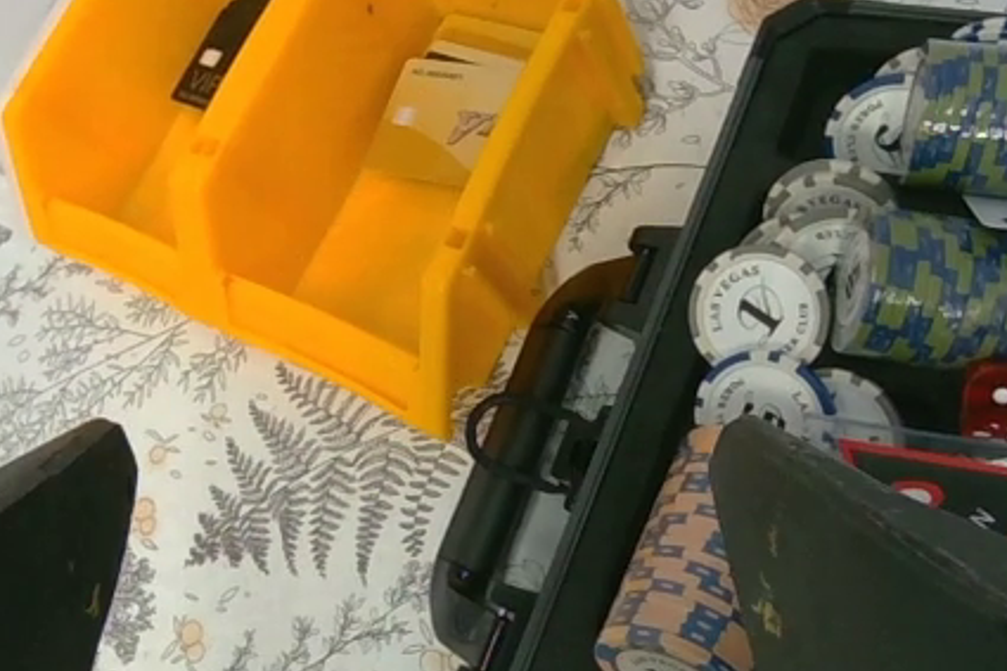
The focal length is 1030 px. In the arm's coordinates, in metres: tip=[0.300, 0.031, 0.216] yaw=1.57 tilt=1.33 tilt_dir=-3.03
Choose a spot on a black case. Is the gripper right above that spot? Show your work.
Black case: pixel (524, 634)
Spot straight below the gripper: (649, 578)
Error right in the image ≈ -0.046 m
Error up in the image ≈ -0.007 m
Image right, in the arm's axes = (cos(yaw), sin(yaw)) = (cos(1.57), sin(1.57)) = (0.001, 1.000)
Image up, in the arm's axes = (-sin(yaw), cos(yaw)) = (-1.000, 0.001)
Move = error right × image right + error up × image up = -0.046 × (0.001, 1.000) + (-0.007) × (-1.000, 0.001) = (0.007, -0.046) m
New position = tip + move = (0.300, 0.031) + (0.007, -0.046) = (0.307, -0.015) m
Distance to move = √(0.007² + (-0.046)²) = 0.047 m
Lined up (within 0.02 m)? 0.047 ≥ 0.02, so no
